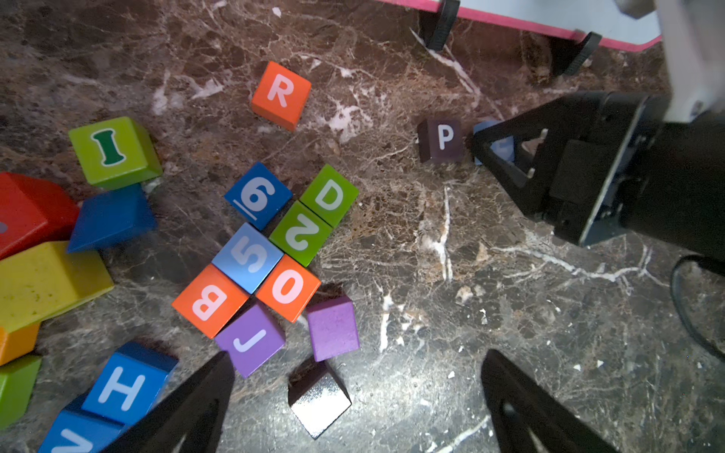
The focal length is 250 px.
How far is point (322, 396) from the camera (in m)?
0.161
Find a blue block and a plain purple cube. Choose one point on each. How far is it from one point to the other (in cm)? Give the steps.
Blue block: pixel (258, 195), depth ≈ 15.7 cm
Plain purple cube: pixel (330, 316), depth ≈ 16.5 cm
Gap in the image plane ≈ 8.5 cm
Depth gap = 16.5 − 15.7 = 0.8 cm
Distance = √(gap in the image plane² + depth gap²) = √(8.5² + 0.8²) = 8.5 cm
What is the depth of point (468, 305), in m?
0.209
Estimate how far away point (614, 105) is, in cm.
11.1
